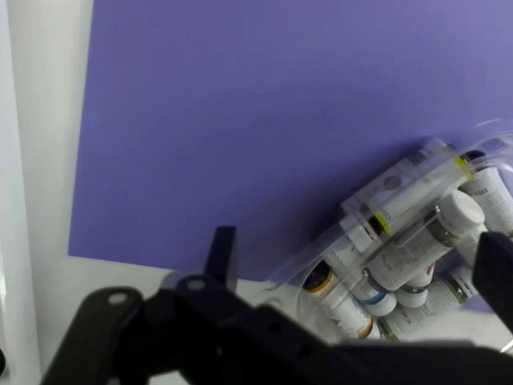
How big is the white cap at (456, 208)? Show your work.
True span: about 2.2 cm
Edges: (447, 195), (471, 230)
Span in pixels = sqrt((471 - 447)^2 + (230 - 195)^2) = 42 px
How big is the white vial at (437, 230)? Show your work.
True span: about 7.6 cm
Edges: (375, 281), (474, 201)
Span in pixels = sqrt((474 - 375)^2 + (281 - 201)^2) = 127 px
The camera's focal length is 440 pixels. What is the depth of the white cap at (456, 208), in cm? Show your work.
Distance = focal length * true span / span in pixels = 440 * 2.2 / 42 = 23.0 cm
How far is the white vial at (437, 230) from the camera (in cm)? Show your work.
Distance = focal length * true span / span in pixels = 440 * 7.6 / 127 = 26.3 cm
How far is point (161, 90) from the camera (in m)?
0.254
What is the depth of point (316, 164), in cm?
28.6
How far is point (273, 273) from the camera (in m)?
0.314
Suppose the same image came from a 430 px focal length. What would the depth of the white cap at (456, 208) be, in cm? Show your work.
Distance = focal length * true span / span in pixels = 430 * 2.2 / 42 = 22.5 cm
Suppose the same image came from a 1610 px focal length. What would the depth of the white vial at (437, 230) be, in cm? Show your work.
Distance = focal length * true span / span in pixels = 1610 * 7.6 / 127 = 96.3 cm
